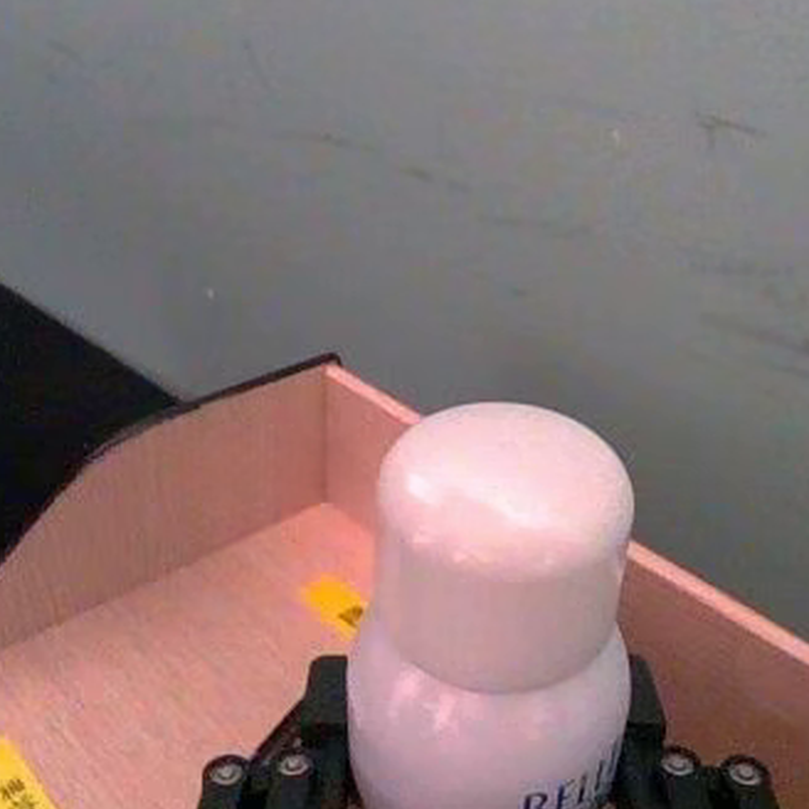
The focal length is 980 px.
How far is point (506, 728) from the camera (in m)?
0.125
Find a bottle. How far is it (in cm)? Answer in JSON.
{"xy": [484, 669], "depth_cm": 12.3}
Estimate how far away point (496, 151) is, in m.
0.347
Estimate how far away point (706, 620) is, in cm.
22.9
